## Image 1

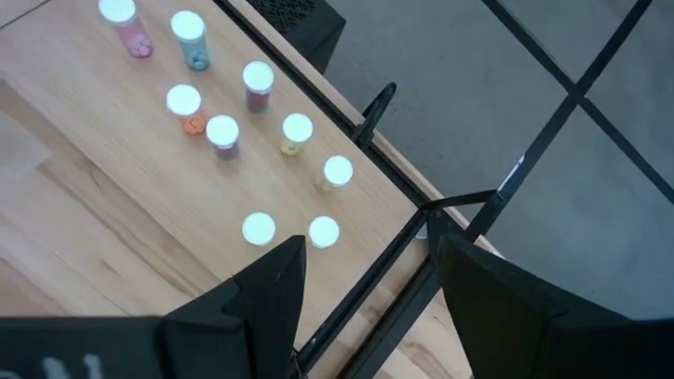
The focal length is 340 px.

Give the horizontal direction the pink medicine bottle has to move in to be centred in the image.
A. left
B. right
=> B
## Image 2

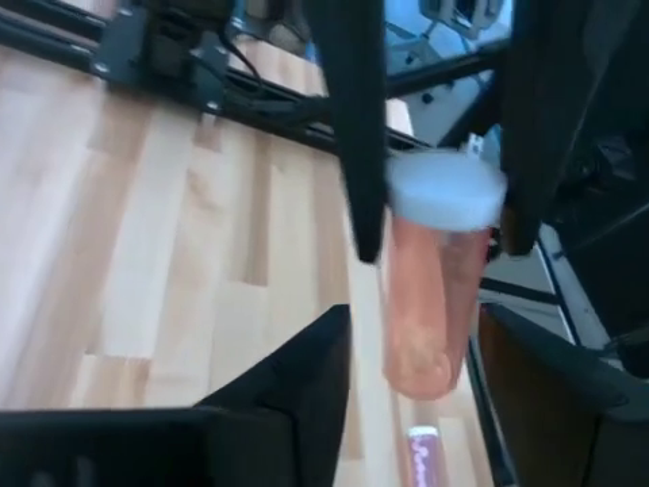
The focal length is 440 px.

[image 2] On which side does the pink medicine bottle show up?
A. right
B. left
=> A
